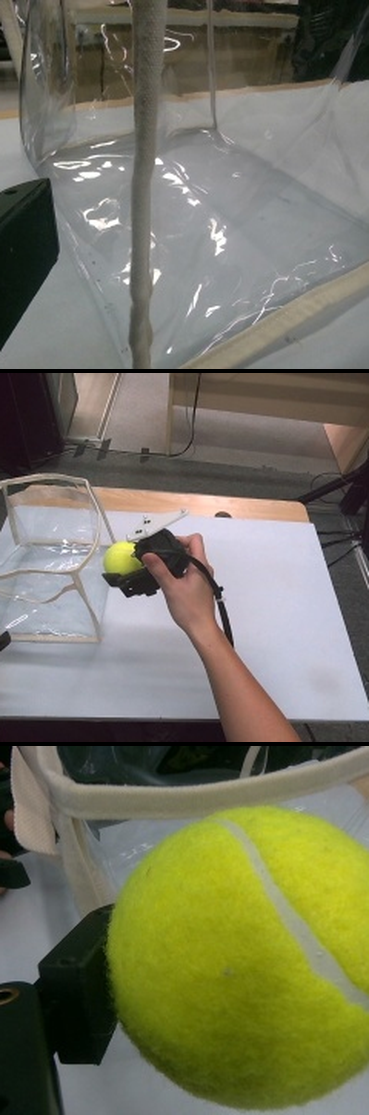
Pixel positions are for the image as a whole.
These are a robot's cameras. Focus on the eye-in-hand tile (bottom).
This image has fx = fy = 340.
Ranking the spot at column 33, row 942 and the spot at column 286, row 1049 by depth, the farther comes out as the spot at column 33, row 942.
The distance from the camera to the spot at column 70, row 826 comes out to 0.120 m.
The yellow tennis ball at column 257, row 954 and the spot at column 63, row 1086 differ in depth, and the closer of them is the yellow tennis ball at column 257, row 954.
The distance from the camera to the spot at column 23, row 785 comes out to 0.190 m.
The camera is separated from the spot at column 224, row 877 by 0.061 m.
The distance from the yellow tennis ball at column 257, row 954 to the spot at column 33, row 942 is 0.330 m.
